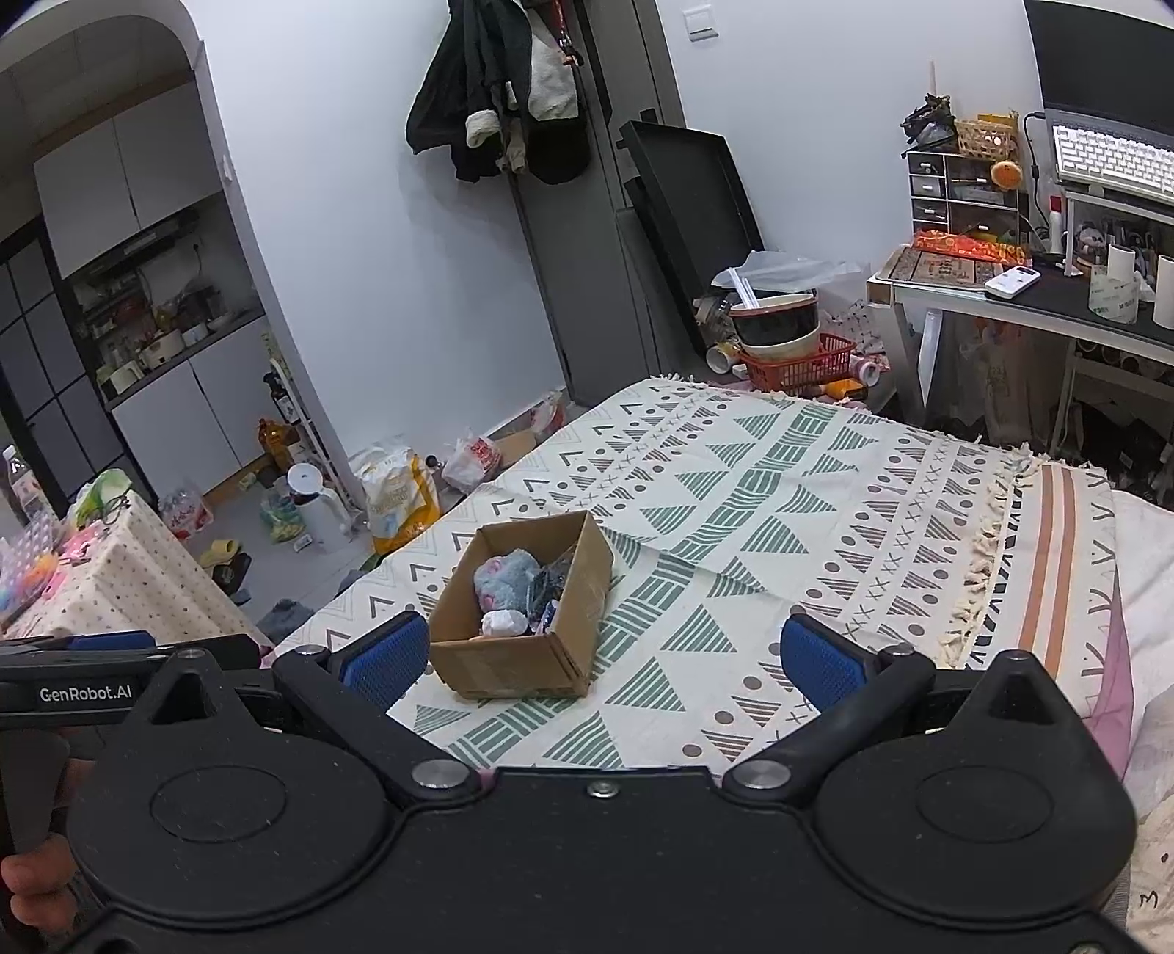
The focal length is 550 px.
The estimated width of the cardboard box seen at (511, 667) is 18.1 cm.
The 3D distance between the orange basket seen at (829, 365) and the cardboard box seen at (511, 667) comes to 74.1 cm.
